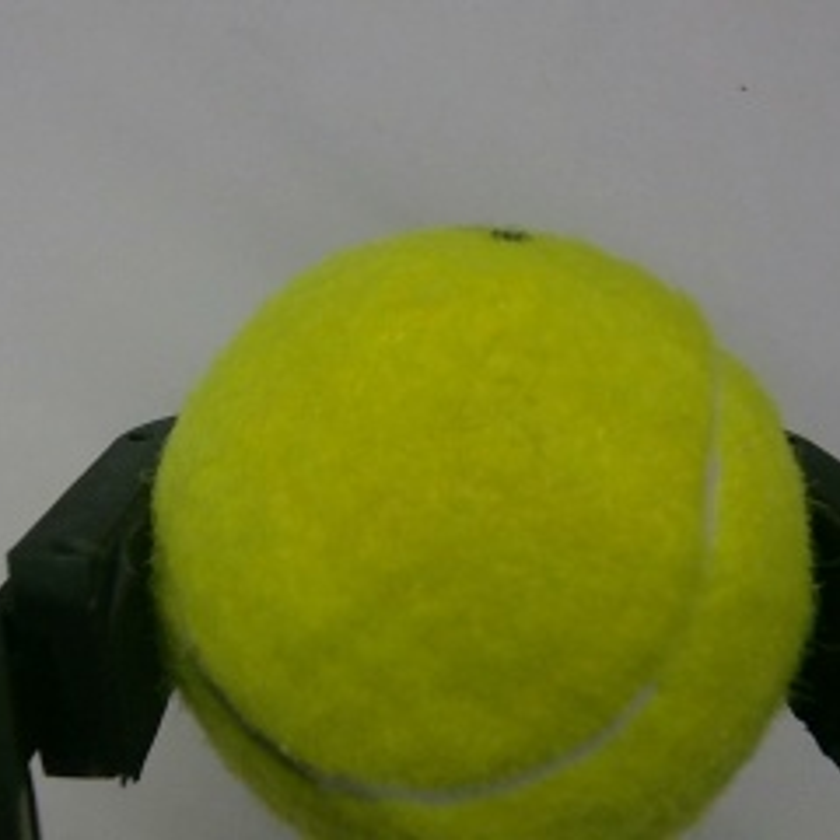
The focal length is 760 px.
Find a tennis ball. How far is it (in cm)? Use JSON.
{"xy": [481, 544], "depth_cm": 5.9}
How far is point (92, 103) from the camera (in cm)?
20.2
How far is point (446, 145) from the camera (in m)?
0.20
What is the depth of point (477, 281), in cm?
6.7
